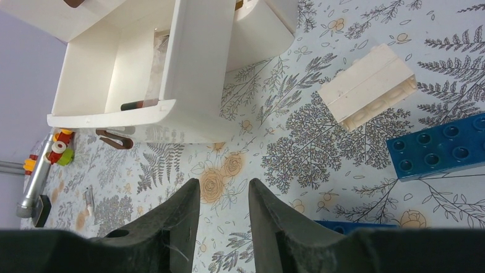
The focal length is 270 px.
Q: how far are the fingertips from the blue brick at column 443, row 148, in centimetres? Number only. 15.8
